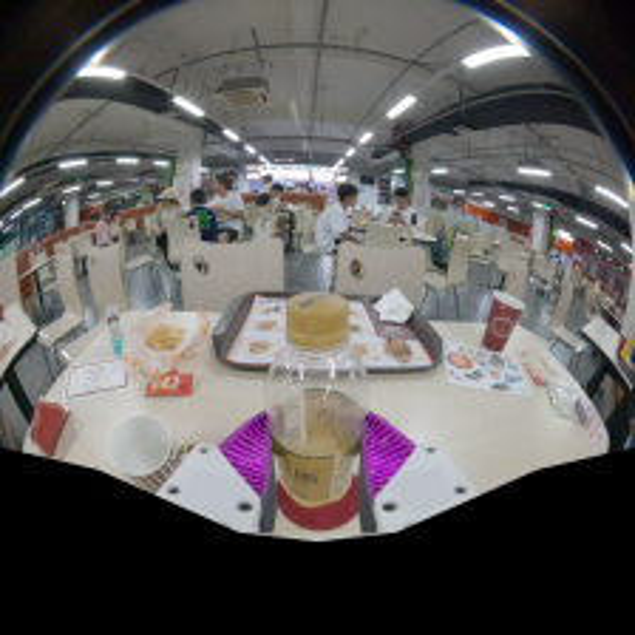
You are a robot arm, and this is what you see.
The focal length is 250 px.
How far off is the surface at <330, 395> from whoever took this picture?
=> 0.093 m
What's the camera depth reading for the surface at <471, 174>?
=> 5.970 m
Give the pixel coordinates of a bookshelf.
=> I can't spot any bookshelf.
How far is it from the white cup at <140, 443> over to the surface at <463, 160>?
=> 8.260 m
